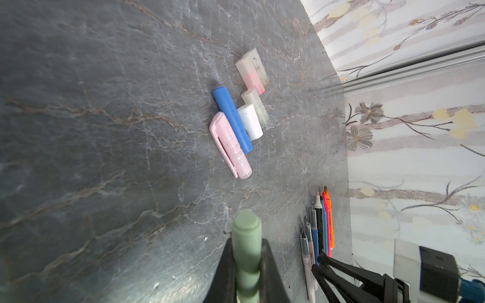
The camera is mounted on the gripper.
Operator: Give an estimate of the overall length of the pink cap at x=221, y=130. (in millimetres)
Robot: My estimate is 56 mm.
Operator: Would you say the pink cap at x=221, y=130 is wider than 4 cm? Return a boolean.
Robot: False
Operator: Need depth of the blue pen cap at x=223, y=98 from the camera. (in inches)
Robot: Estimated at 5.3 in.
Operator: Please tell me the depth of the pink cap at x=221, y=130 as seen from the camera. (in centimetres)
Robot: The camera is 13.1 cm from the pink cap at x=221, y=130.
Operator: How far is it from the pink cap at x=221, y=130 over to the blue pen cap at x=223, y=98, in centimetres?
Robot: About 2.5 cm.
